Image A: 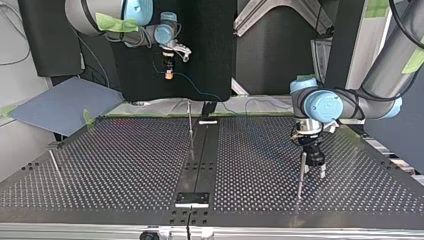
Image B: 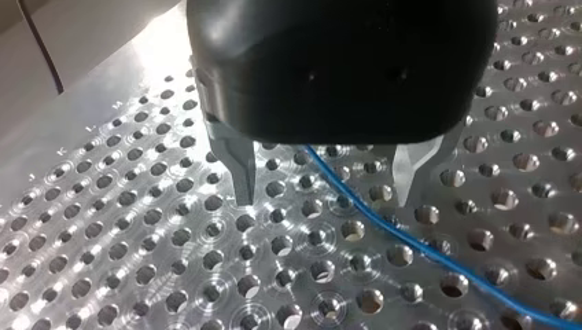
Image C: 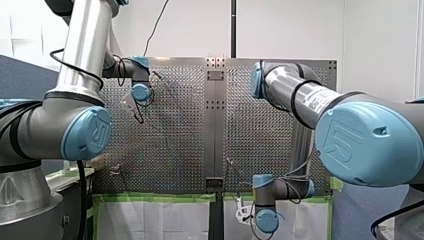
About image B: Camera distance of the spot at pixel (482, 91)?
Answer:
0.188 m
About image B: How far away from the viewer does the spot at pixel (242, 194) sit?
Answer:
0.163 m
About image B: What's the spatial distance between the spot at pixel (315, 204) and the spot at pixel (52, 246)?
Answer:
0.121 m
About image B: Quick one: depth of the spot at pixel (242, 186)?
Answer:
0.156 m
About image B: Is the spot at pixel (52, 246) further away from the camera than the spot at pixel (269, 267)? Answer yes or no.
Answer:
yes
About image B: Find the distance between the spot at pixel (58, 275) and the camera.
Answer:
0.179 m
